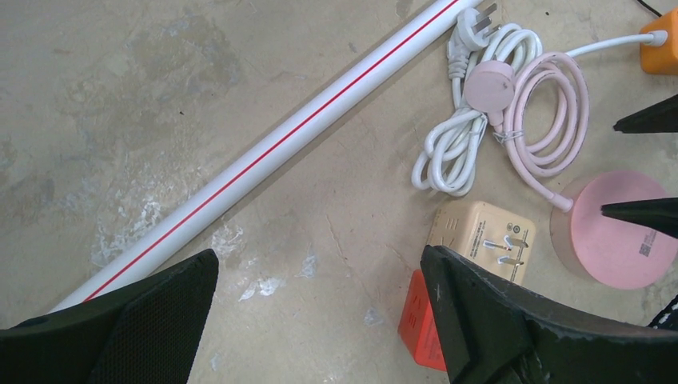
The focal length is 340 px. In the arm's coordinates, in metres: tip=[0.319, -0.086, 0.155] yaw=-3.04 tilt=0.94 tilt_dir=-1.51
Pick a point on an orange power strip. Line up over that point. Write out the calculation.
Orange power strip: pixel (660, 41)
Spot straight below the gripper: (322, 239)
Gap right in the picture ≈ 0.300 m
Gap up in the picture ≈ 0.179 m
Picture right, in the arm's axes = (cos(yaw), sin(yaw)) = (cos(-3.04), sin(-3.04)) = (-0.995, -0.101)
Picture up, in the arm's axes = (-sin(yaw), cos(yaw)) = (0.101, -0.995)
Move = gap right × picture right + gap up × picture up = 0.300 × (-0.995, -0.101) + 0.179 × (0.101, -0.995) = (-0.280, -0.208) m
Target = tip + move = (0.319, -0.086) + (-0.280, -0.208) = (0.039, -0.294) m
Length of the move = √((-0.280)² + (-0.208)²) = 0.349 m
Lined up before moving (within 0.02 m)? 0.349 ≥ 0.02, so no
